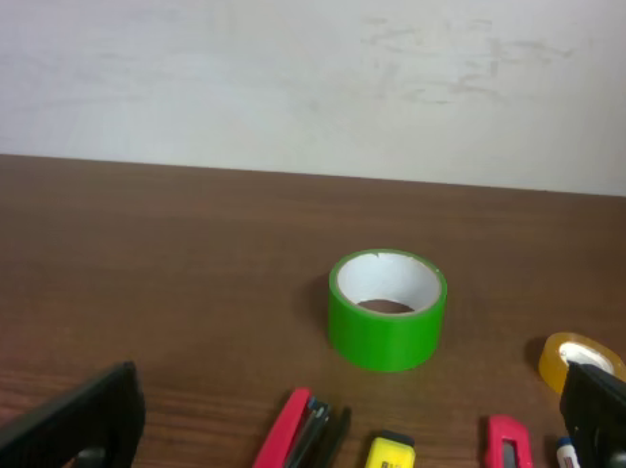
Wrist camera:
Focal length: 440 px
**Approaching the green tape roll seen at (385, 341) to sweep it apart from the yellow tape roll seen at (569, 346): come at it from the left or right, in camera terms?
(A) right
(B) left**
A

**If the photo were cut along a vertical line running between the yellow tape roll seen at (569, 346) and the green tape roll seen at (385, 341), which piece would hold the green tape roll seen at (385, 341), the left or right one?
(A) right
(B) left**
B

